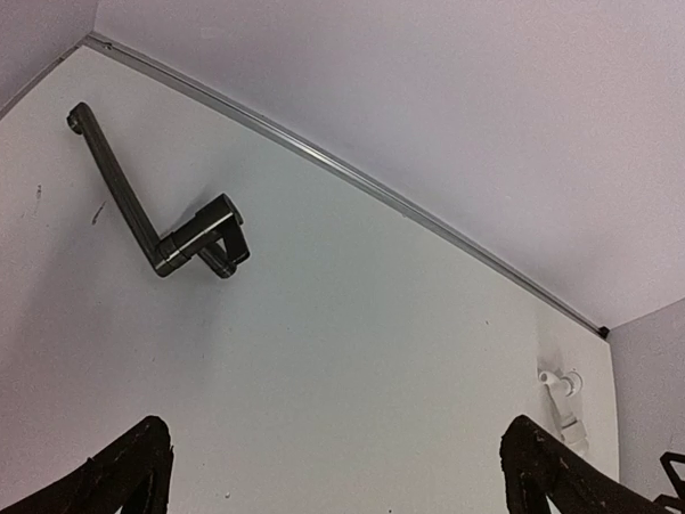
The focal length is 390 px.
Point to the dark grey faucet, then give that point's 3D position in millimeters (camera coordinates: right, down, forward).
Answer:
(194, 235), at (-119, -17, 296)

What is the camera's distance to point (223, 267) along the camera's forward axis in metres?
0.330

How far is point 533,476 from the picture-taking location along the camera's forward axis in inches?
2.92

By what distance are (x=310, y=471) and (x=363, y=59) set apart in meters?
0.420

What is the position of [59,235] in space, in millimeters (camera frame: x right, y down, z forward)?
(-242, -17, 272)

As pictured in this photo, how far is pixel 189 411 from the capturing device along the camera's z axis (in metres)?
0.277

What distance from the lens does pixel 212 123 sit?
0.411m

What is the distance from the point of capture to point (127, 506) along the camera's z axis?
6.7cm

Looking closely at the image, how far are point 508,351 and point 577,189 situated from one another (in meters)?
0.253

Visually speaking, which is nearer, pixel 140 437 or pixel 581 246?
pixel 140 437

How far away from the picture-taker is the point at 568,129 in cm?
41.0

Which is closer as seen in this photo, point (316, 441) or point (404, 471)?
point (316, 441)

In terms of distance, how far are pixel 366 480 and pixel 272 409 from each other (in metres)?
0.115

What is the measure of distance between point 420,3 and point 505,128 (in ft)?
0.609

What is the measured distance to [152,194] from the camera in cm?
33.6

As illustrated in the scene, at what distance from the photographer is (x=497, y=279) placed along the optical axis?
0.571m

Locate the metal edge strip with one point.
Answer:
[361,182]

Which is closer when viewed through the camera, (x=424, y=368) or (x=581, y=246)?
(x=424, y=368)

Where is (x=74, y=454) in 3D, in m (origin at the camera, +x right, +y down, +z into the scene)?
(-0.196, 0.147, 0.213)
